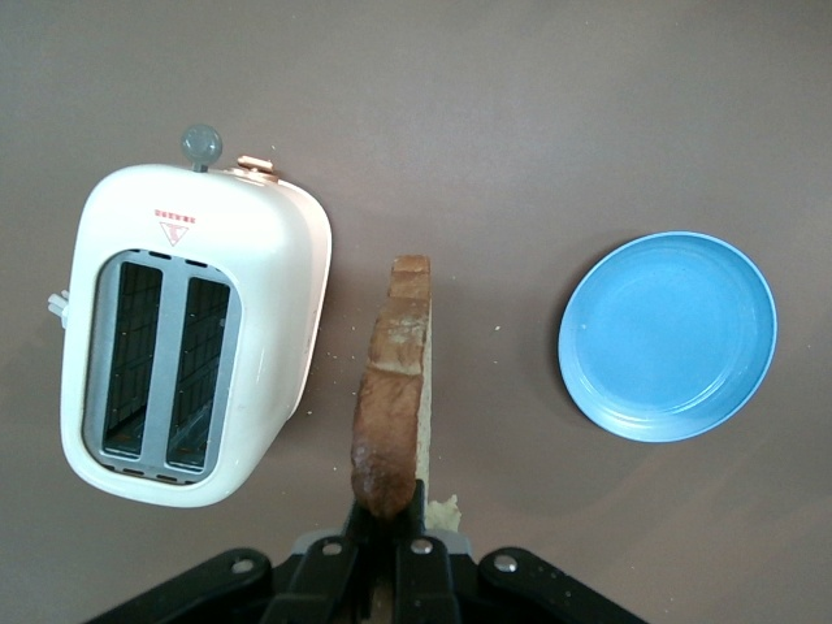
Moving the blue plate at pixel (668, 328) over to the toaster requires a horizontal shift in the frame to the left.
the depth move for the blue plate at pixel (668, 328) to reach the toaster, relative to the camera, is closer
